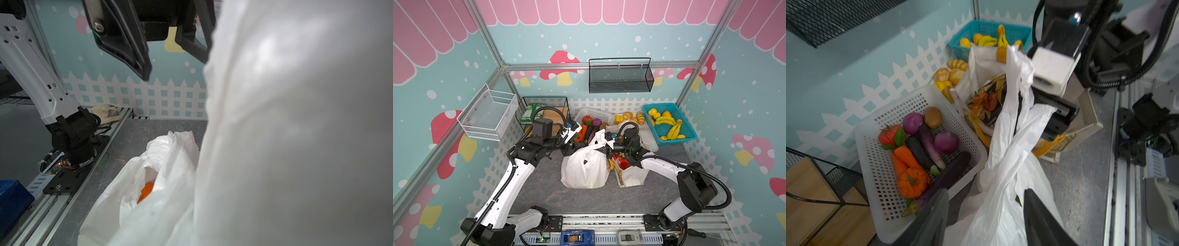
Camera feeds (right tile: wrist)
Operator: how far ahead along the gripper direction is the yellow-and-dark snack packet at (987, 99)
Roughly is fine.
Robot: 0.26 m
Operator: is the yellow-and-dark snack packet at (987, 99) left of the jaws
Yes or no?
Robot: No
